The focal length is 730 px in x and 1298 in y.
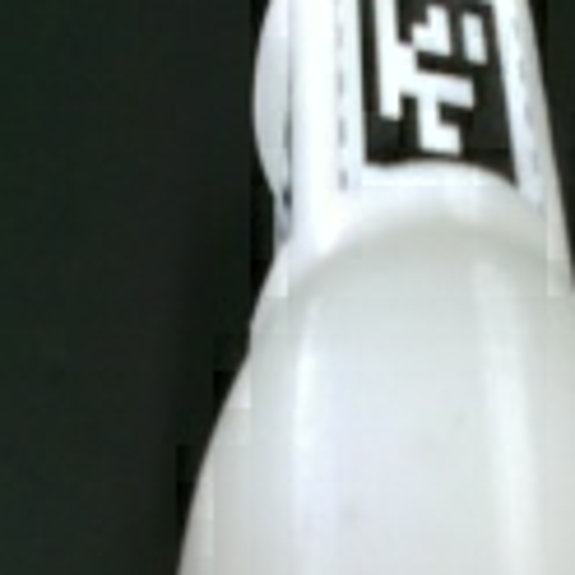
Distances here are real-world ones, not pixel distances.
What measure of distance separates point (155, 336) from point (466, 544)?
81mm

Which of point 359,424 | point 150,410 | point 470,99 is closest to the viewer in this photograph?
point 359,424

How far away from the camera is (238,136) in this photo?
0.146 metres

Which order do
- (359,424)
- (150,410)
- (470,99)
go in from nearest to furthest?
(359,424) → (470,99) → (150,410)

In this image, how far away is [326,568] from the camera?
67 mm

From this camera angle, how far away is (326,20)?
0.282 feet

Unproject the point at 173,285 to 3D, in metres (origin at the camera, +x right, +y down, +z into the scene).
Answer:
(-0.021, 0.000, 0.138)

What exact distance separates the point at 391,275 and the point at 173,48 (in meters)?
0.087

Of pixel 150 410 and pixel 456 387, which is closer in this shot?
pixel 456 387

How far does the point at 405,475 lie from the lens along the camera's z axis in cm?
6.8

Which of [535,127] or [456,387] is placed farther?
[535,127]

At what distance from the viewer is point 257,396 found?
7.0 centimetres

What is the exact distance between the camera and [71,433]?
0.431ft

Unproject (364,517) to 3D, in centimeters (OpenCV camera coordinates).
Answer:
(0.7, 1.2, 6.8)

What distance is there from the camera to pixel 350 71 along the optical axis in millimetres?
83

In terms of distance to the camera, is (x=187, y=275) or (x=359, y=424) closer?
(x=359, y=424)

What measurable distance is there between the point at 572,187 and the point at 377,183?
0.070 m

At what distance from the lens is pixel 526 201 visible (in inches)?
3.49

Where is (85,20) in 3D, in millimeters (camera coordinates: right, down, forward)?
(-41, -30, 156)

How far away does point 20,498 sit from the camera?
0.129 meters

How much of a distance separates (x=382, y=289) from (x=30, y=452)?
3.09 inches

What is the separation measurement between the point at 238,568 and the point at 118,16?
0.104 metres
